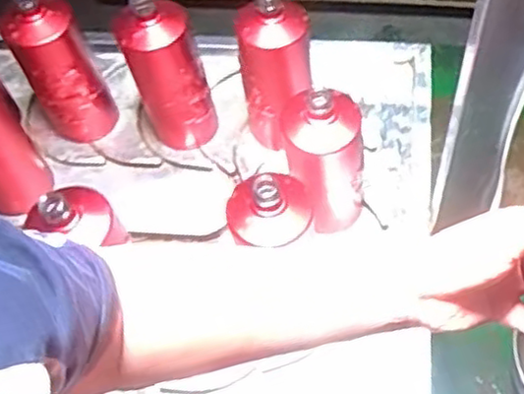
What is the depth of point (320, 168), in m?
0.729
